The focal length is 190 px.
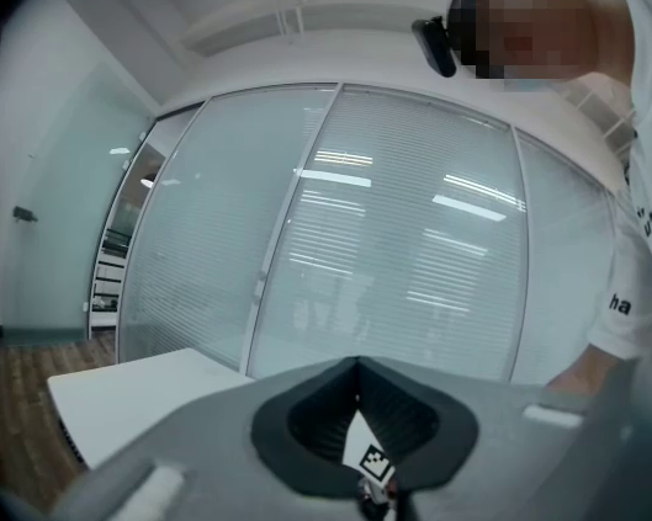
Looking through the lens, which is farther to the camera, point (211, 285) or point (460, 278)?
point (211, 285)

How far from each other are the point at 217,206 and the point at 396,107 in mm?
1096

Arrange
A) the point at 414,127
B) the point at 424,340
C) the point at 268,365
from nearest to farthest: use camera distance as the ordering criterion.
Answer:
the point at 424,340, the point at 268,365, the point at 414,127

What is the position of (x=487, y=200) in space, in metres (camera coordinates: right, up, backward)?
(0.725, 0.288, -0.650)

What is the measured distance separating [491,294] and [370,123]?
99.6 cm

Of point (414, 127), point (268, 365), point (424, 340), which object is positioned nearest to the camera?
point (424, 340)

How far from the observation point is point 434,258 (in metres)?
0.653

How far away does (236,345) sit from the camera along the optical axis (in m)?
0.724

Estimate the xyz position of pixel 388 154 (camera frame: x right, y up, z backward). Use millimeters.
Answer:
(283, 501, -777)

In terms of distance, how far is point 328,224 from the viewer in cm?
75.8

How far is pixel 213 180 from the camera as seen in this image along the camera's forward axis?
36.67 inches

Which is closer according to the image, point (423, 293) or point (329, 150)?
point (423, 293)

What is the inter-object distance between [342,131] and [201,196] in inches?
32.49

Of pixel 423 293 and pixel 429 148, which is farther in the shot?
pixel 429 148

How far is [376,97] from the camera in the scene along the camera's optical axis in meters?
0.871

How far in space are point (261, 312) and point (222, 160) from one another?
2.891 feet

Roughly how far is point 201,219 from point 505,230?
4.840 ft

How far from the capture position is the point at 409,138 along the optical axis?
777 mm

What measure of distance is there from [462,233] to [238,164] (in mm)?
1147

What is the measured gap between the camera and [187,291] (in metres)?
0.825

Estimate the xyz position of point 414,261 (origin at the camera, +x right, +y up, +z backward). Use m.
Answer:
(0.340, -0.003, -0.665)

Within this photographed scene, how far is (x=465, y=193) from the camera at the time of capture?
67.5 cm

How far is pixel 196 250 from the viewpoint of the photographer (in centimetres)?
85.8
